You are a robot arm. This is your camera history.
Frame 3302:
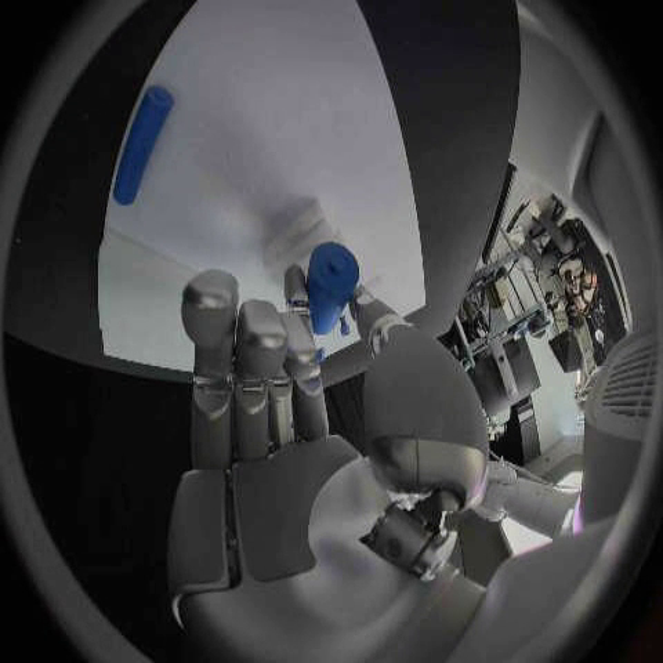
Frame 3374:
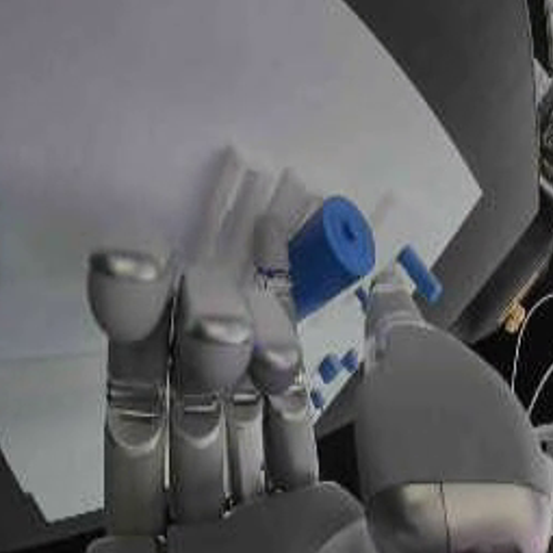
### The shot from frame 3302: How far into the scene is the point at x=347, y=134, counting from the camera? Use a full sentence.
The point at x=347, y=134 has a depth from the camera of 8.2 cm.

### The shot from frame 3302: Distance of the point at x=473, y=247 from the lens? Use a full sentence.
Measured from the camera, the point at x=473, y=247 is 20.5 cm away.

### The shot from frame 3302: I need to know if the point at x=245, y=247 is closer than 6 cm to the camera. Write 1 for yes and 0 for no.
0

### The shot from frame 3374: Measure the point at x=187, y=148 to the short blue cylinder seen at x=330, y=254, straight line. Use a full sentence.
The segment joining the point at x=187, y=148 and the short blue cylinder seen at x=330, y=254 has a length of 6.9 cm.

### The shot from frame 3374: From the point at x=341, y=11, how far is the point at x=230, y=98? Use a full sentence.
A string stretched from the point at x=341, y=11 to the point at x=230, y=98 would measure 5.5 cm.

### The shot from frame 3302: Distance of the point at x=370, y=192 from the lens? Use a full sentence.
The point at x=370, y=192 is at a depth of 11.7 cm.

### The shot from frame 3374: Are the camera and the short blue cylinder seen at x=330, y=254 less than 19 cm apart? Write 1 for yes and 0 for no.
1

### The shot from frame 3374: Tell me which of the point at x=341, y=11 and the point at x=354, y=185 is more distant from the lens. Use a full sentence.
Of the pair the point at x=341, y=11 and the point at x=354, y=185, the one farther out is the point at x=354, y=185.

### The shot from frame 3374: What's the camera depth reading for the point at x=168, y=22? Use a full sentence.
The point at x=168, y=22 sits 8.1 cm from the camera.

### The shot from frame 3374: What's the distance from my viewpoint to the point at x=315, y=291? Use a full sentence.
Along the camera's viewing axis, the point at x=315, y=291 is 13.9 cm out.

